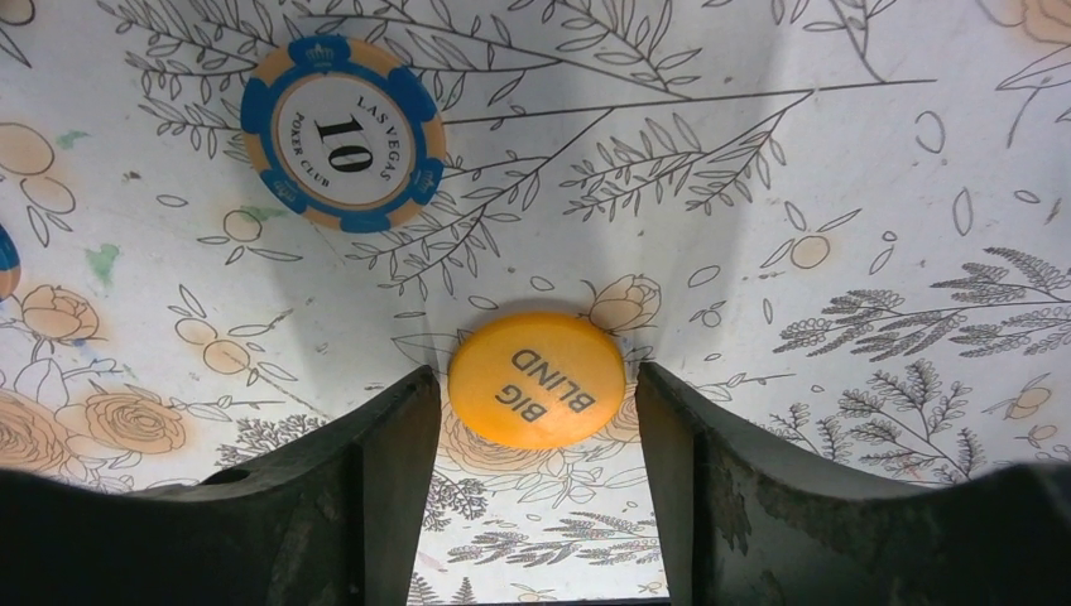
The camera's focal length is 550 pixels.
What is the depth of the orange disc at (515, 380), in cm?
14.7
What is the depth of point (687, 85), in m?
0.107
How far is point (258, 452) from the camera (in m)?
0.167
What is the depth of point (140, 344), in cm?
14.1
